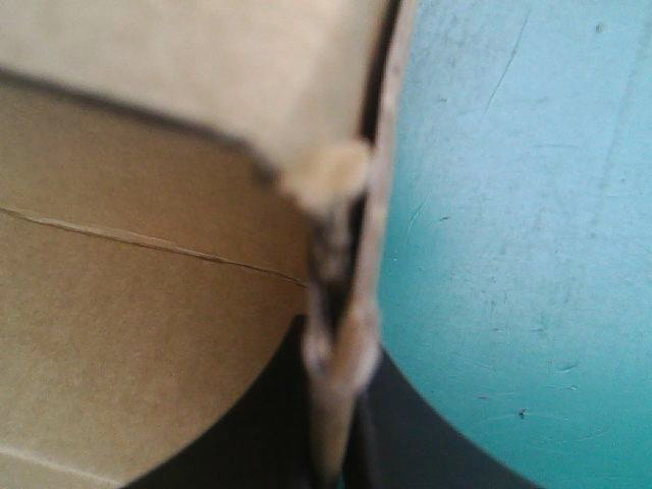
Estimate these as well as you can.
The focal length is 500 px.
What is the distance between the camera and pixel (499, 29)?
roughly 228 millimetres
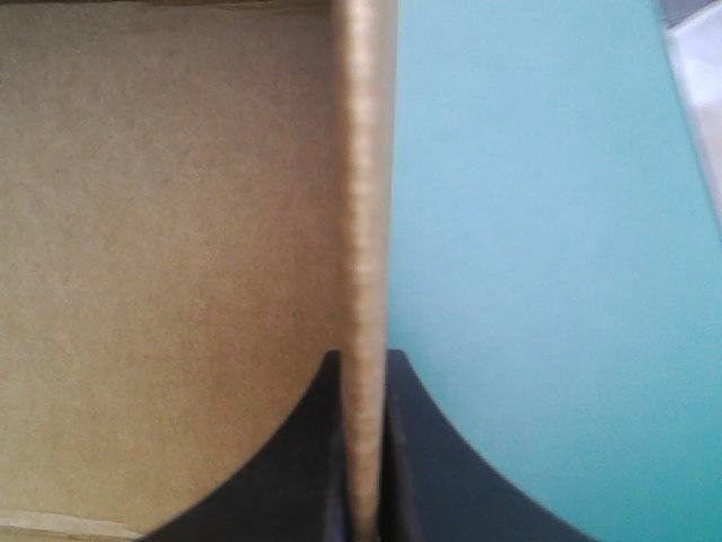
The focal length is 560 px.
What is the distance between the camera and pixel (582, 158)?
roughly 280 millimetres
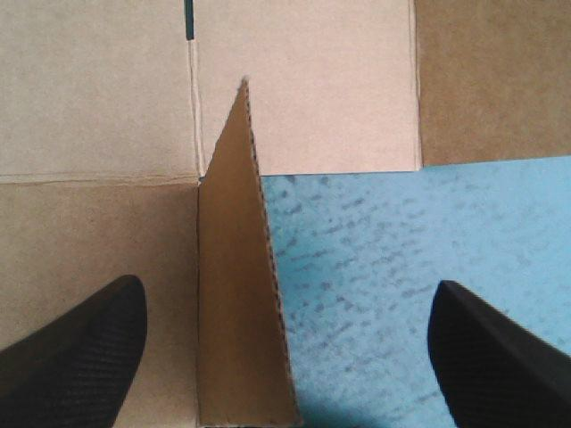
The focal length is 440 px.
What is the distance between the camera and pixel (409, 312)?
roughly 207 millimetres
